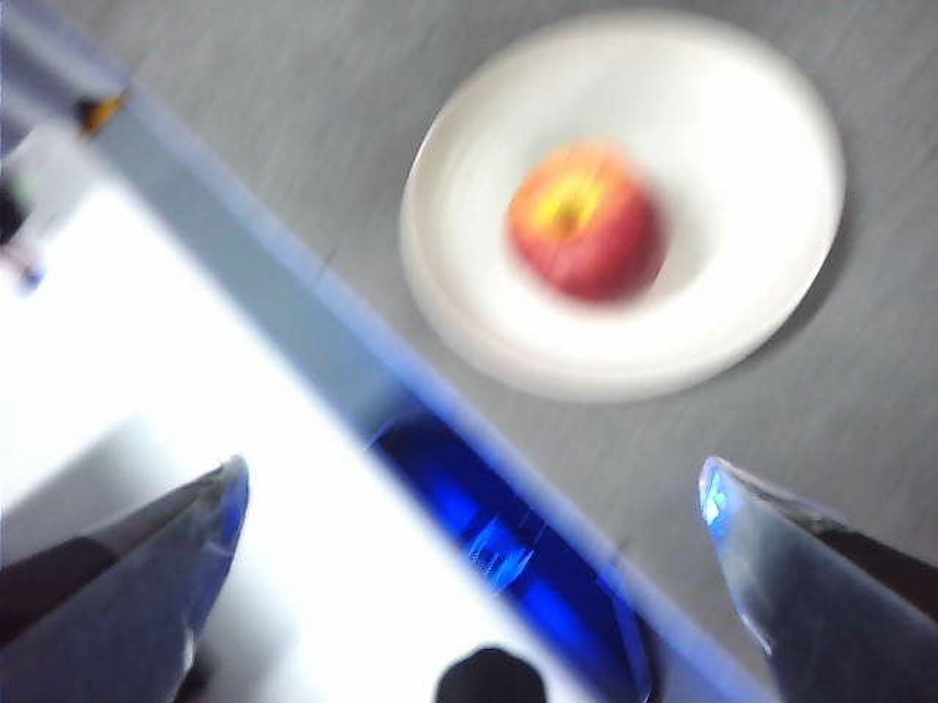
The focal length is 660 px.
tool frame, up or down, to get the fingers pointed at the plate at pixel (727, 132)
up
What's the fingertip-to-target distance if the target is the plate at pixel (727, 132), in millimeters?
262
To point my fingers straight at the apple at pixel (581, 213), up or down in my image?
up
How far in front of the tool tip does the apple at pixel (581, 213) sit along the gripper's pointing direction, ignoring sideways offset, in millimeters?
154
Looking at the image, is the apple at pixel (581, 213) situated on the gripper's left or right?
right
